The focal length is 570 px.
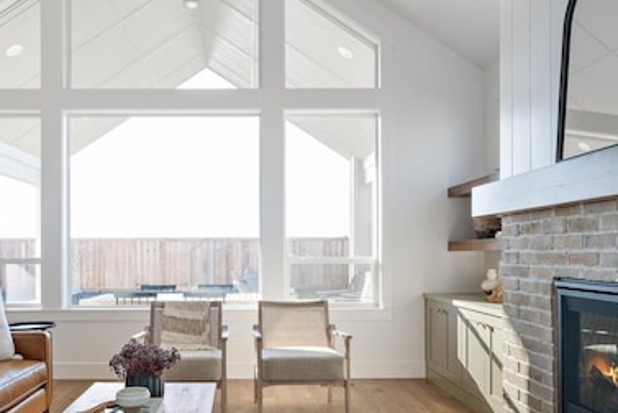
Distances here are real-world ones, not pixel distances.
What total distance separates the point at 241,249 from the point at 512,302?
2545 millimetres

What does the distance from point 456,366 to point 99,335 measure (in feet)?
9.79

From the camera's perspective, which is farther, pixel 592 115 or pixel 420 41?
pixel 420 41

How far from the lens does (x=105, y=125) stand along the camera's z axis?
5161 millimetres

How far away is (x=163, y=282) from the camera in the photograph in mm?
5080

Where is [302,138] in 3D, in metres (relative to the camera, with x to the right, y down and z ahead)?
(-0.07, -0.60, 5.29)

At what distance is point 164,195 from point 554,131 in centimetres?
332

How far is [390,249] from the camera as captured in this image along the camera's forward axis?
516 cm

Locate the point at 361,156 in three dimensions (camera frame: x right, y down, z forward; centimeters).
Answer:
(46, -44, 537)

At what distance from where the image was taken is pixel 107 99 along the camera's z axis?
5009 mm

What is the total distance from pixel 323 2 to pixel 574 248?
3.40 m

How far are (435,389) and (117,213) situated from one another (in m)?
3.15

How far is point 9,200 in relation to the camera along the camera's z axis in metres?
4.98

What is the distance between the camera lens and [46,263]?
15.9ft

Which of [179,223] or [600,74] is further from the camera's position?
[179,223]

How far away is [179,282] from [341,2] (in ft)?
9.43

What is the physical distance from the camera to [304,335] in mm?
4240

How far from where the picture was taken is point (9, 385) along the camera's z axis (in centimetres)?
278

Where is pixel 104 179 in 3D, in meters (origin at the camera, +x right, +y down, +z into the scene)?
(-1.88, -0.25, 5.11)

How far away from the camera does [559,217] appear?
9.57 feet

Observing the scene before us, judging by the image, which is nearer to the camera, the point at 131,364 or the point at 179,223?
the point at 131,364
